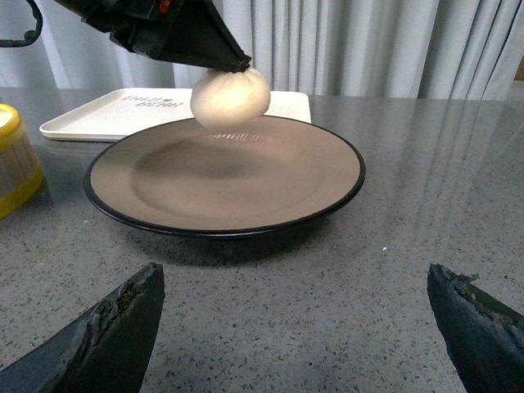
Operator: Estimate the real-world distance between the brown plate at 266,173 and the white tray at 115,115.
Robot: 36.2 cm
